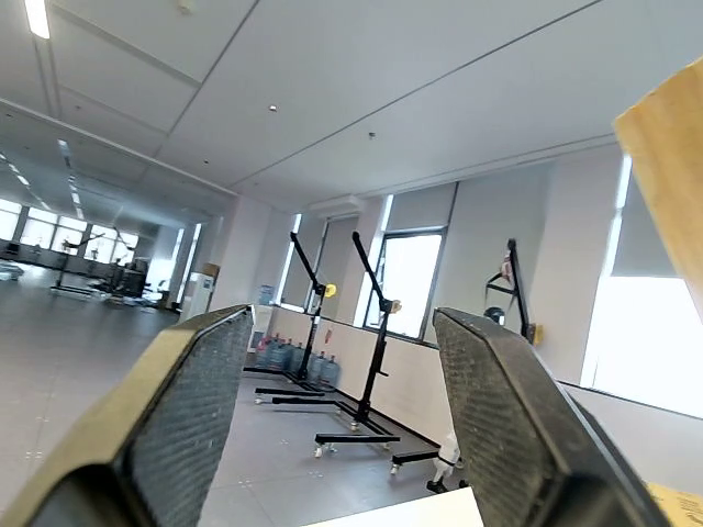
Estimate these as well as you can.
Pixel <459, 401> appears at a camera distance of 8 cm.
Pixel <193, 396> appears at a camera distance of 7 cm.
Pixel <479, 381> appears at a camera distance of 7 cm.
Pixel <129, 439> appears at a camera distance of 5 cm.
